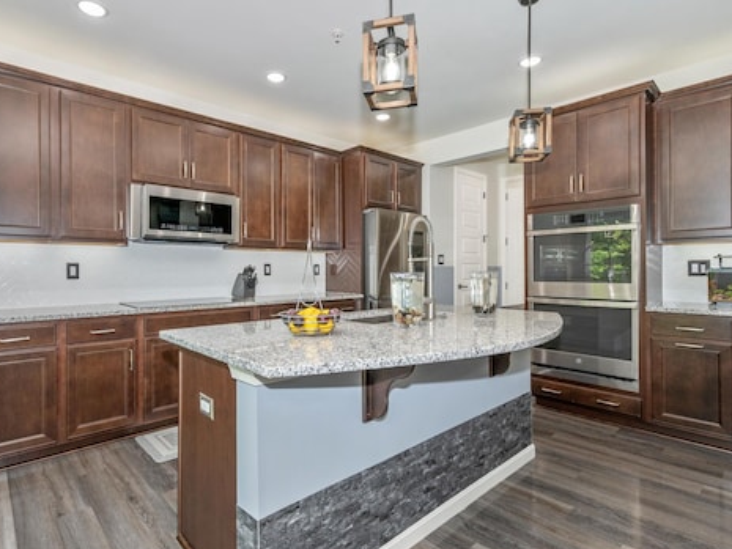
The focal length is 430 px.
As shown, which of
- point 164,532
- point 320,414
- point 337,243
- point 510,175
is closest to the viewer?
point 320,414

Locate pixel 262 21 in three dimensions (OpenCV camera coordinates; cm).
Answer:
(-66, -158, 264)

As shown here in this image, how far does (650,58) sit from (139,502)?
4.46 metres

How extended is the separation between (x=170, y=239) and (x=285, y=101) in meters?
1.66

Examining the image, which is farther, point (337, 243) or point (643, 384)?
point (337, 243)

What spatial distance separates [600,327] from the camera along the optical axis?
11.7 ft

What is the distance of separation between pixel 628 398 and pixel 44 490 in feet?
12.7

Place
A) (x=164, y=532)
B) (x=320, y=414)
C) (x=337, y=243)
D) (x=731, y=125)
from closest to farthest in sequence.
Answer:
(x=320, y=414), (x=164, y=532), (x=731, y=125), (x=337, y=243)

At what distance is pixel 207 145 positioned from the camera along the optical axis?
3.56 m

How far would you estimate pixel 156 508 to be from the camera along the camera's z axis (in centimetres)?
206

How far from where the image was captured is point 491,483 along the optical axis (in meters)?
2.43

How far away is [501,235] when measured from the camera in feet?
20.5

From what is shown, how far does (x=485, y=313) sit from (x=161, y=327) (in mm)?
2214

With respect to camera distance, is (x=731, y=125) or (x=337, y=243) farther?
(x=337, y=243)

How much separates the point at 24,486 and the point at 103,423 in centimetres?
58

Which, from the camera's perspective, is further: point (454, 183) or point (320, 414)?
point (454, 183)

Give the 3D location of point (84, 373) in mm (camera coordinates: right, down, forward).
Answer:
(-1841, 646, 2663)

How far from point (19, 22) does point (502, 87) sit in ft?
11.6

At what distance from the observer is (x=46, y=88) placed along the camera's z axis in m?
2.71

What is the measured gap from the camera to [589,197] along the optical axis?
11.8ft

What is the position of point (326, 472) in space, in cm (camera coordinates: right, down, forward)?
(-15, 71, 155)

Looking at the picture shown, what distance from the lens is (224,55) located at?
9.98 feet

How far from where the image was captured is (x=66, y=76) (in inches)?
121
